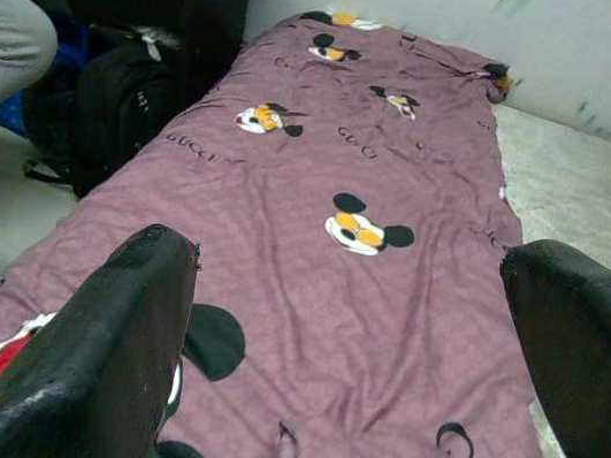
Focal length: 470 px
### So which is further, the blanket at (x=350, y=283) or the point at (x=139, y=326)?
blanket at (x=350, y=283)

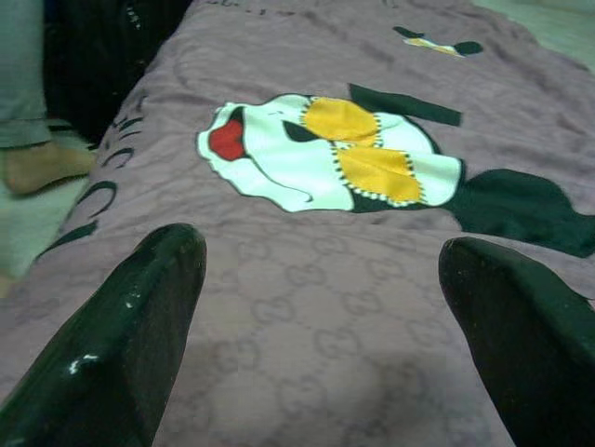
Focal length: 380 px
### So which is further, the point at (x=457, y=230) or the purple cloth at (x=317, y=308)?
point at (x=457, y=230)

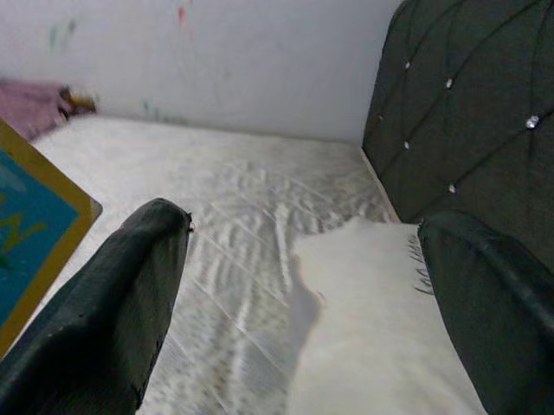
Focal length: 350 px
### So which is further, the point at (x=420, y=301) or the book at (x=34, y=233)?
point at (x=420, y=301)

